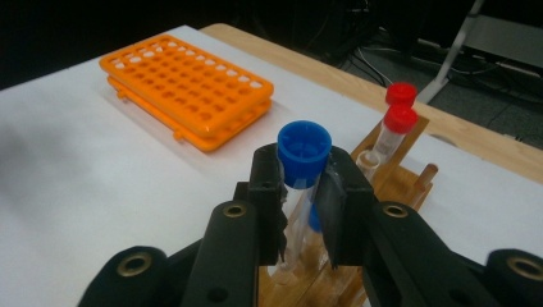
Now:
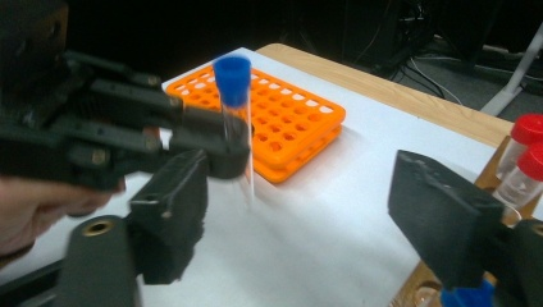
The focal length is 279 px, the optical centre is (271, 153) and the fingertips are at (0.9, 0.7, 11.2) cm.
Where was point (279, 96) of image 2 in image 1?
[214, 71]
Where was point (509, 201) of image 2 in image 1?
[381, 153]
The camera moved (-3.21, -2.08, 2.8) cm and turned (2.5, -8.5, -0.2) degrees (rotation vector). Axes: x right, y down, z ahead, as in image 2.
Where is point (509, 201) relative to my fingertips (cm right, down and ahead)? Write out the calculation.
Same point in image 1: (381, 153)
Lens distortion: small
Corrected for the turn = (381, 153) rotated by (-2.5, 8.5, 0.2) degrees = (432, 166)
Parallax in x = 432 − 509 = -77 px
Pixels from centre = 432 − 271 = 161 px
Depth = (focal length × move right − pixels from centre × move ahead) / parallax = (279 × (-3.21) − 161 × 2.8) / (-77) = (-895.59 − 450.8) / (-77) = -1346.39 / (-77) = 17.5 cm
Right of the camera ≈ 15.1 cm
Down from the camera ≈ 3.1 cm
From the fingertips = (right, down, depth) − fingertips = (15.1, 3.1, 17.5) − (0.9, 0.7, 11.2) = (14.2, 2.4, 6.3) cm
Would the fingertips close on that exact spot? no
